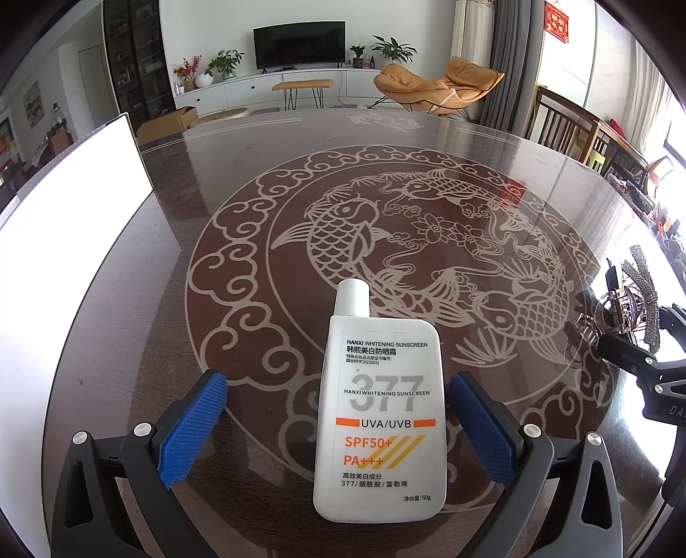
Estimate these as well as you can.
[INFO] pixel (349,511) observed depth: 6.9cm
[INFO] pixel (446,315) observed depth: 13.7cm
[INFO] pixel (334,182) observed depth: 21.6cm
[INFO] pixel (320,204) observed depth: 19.5cm
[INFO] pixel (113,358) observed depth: 11.8cm
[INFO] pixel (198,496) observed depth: 8.1cm
